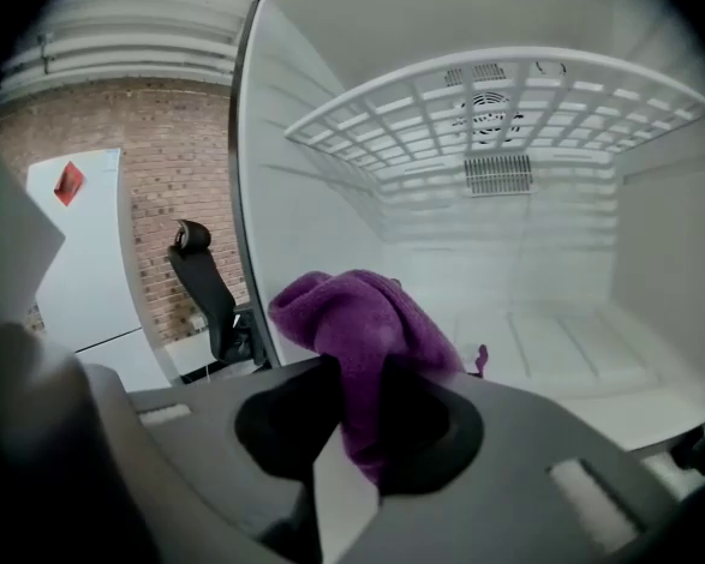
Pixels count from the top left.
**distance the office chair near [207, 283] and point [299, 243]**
Approximately 40.3 inches.

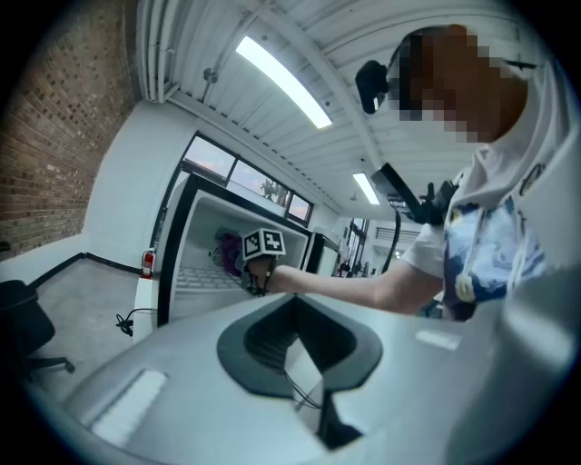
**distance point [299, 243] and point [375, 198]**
Approximately 98.5 inches.

